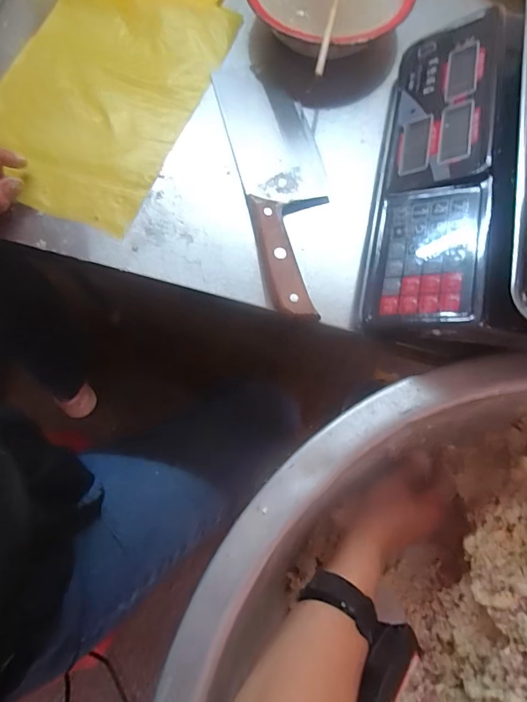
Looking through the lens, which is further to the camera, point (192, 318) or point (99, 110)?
point (192, 318)

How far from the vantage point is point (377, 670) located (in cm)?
34.3

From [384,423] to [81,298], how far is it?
74.0cm

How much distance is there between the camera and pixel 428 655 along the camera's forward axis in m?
0.46

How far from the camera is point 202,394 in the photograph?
3.482 feet

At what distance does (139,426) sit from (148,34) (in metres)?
0.81

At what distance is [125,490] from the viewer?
0.53m

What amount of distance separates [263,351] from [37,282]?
471 mm

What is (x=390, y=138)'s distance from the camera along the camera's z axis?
1.423 ft

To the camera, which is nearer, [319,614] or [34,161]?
[319,614]

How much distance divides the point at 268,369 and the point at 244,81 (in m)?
0.62

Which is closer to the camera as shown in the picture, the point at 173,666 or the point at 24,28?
the point at 173,666

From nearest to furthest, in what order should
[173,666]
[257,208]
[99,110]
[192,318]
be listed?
[173,666], [257,208], [99,110], [192,318]

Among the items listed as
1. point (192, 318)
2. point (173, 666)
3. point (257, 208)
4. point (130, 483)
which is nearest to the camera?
point (173, 666)

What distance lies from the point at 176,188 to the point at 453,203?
0.845 ft

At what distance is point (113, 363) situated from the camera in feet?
3.38

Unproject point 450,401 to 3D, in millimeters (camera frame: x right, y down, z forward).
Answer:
(152, 41, 366)

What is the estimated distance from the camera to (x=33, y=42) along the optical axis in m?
0.50

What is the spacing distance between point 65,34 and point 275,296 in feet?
1.30

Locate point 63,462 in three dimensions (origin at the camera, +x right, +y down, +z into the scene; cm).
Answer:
(-19.9, 11.1, 44.7)

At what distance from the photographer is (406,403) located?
0.36 m

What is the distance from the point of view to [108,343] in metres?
1.00

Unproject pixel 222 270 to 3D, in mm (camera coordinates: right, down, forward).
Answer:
(-39, -76, 425)
